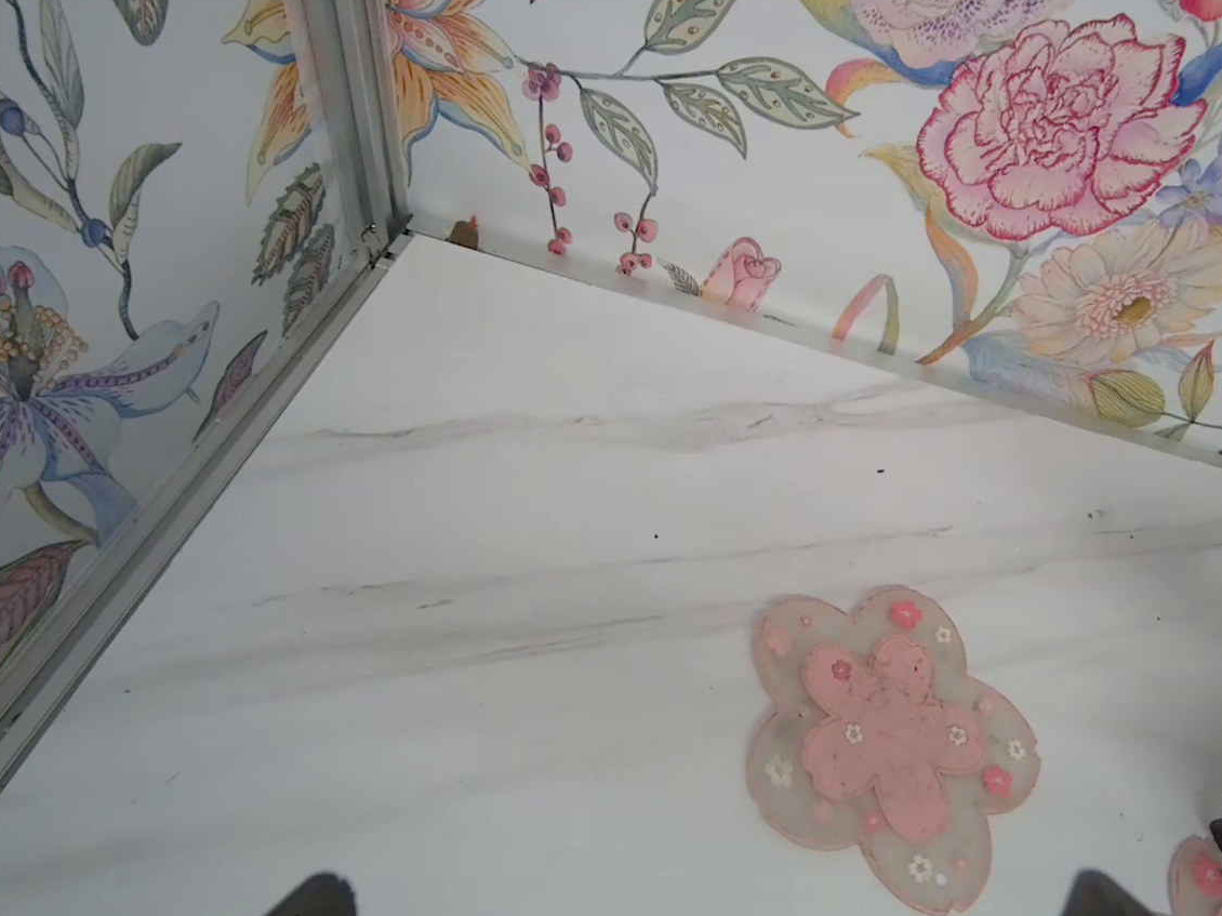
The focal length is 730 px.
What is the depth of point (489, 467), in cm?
41.5
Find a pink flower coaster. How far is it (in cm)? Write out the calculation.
Location: (888, 753)
Opposite edges: (755, 661), (1016, 806)
Span in pixels = sqrt((1016 - 755)^2 + (806 - 661)^2) = 299 px
True span: about 14.4 cm
Depth = focal length * true span / span in pixels = 730 * 14.4 / 299 = 35.2 cm
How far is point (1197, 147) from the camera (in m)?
0.45
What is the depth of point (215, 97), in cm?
39.4
